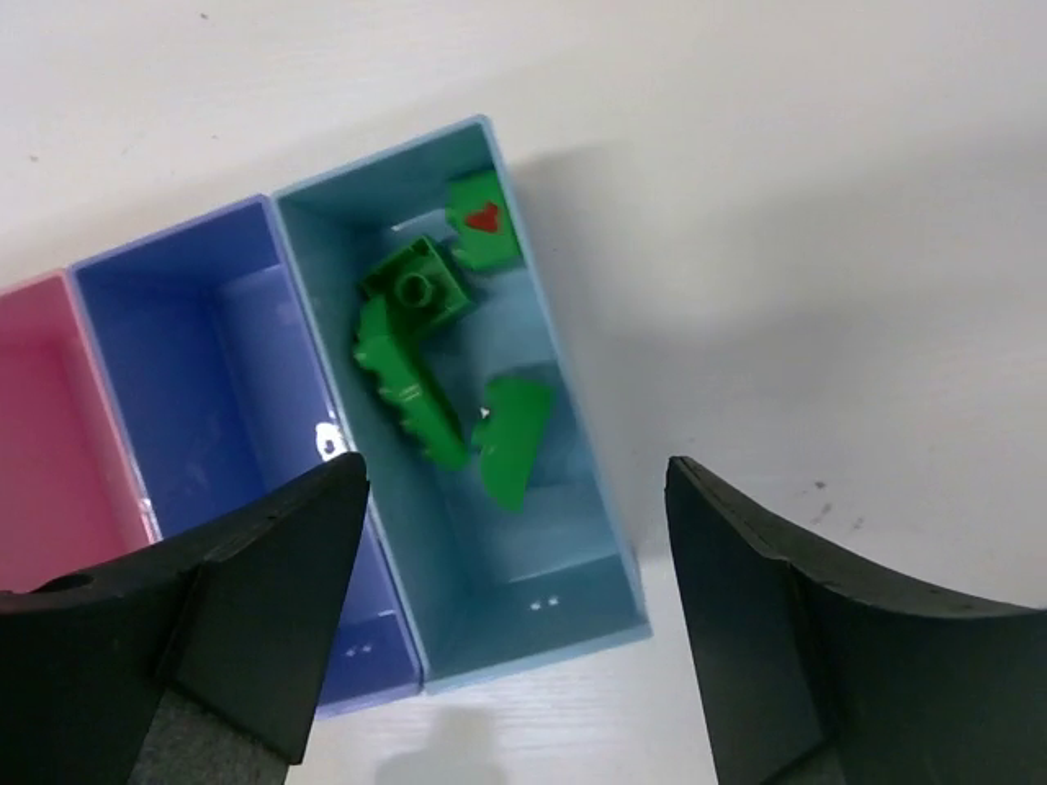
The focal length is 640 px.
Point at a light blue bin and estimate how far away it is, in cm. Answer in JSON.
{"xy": [507, 592], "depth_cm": 26.1}
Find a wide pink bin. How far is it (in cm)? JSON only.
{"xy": [71, 514], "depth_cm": 26.5}
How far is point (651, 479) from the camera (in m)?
0.265
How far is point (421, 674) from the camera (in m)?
0.204
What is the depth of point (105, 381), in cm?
21.0
